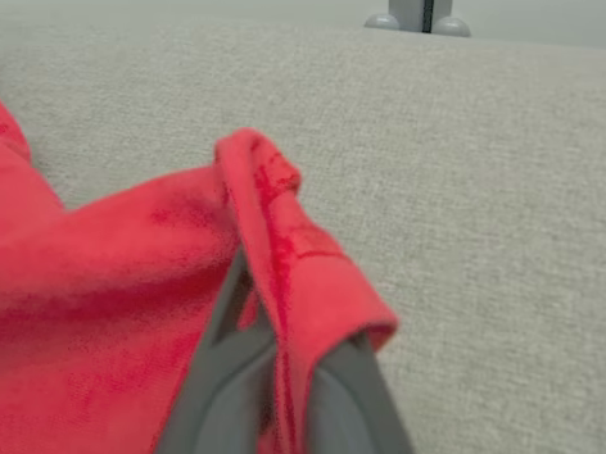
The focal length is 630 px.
please estimate depth for point (556, 381) 0.173 m.
please estimate depth for point (460, 68) 0.319 m.
please estimate depth for point (453, 407) 0.169 m.
please estimate depth for point (353, 236) 0.216 m.
please estimate depth for point (564, 76) 0.308 m.
please estimate depth for point (13, 216) 0.203 m.
Distance from point (556, 381) to point (460, 68)? 0.192 m.
What depth would a depth sensor at the camera report for point (493, 250)? 0.209 m.
